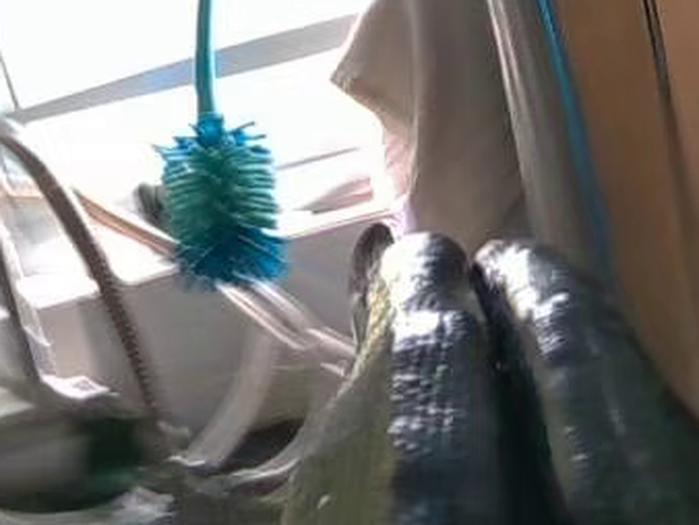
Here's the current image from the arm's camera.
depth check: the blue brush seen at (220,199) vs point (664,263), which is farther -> the blue brush seen at (220,199)
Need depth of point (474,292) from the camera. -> 0.083 meters
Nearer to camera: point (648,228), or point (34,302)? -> point (648,228)
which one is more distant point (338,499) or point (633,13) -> point (633,13)
